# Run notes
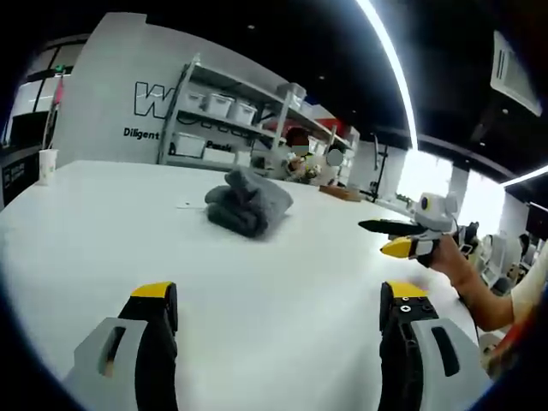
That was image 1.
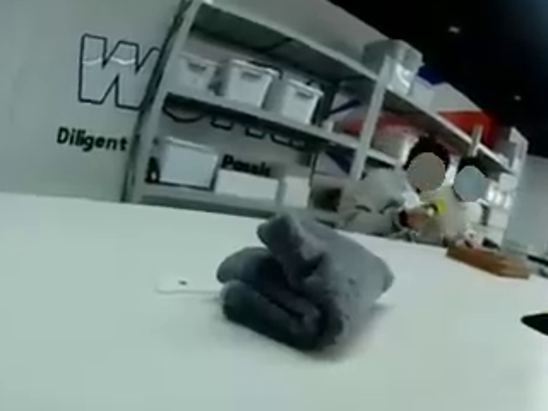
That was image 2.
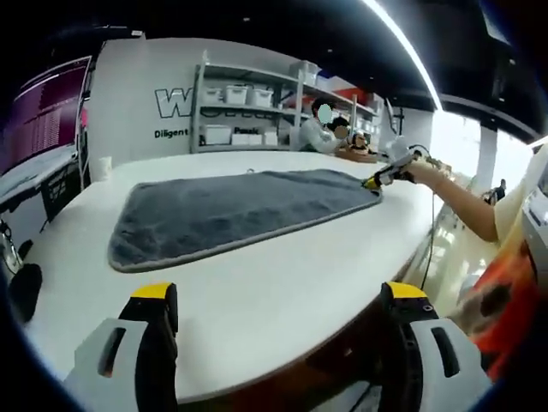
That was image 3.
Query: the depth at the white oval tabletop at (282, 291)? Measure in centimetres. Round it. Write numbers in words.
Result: Sixteen centimetres.
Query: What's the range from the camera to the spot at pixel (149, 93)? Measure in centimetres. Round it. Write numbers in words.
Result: One hundred seventy-four centimetres.
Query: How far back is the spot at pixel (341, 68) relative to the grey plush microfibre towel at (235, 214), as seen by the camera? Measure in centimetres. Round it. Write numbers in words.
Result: Two hundred eighty-two centimetres.
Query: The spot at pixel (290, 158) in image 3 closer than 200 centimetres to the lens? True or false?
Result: True.
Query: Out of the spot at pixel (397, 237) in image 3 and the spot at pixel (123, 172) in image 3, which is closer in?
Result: The spot at pixel (397, 237) in image 3.
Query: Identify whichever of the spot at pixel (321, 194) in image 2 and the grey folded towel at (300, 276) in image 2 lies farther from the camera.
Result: The spot at pixel (321, 194) in image 2.
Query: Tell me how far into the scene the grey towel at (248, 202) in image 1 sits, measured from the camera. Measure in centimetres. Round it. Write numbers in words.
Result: Twenty-nine centimetres.
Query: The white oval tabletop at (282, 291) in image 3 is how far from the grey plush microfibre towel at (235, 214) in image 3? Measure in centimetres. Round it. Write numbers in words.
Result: Sixteen centimetres.
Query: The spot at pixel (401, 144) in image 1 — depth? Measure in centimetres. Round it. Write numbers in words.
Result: Four hundred fifty-nine centimetres.
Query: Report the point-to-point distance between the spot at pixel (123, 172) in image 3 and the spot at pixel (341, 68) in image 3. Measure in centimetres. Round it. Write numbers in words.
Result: Four hundred forty-seven centimetres.
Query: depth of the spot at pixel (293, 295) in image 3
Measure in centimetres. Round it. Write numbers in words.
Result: Fifteen centimetres.
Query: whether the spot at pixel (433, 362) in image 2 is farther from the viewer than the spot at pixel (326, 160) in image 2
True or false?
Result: False.
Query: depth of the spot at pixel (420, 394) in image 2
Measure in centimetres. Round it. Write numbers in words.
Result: Twenty-three centimetres.
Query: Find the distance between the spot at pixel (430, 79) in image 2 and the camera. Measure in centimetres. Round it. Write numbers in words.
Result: Three hundred eighty-nine centimetres.
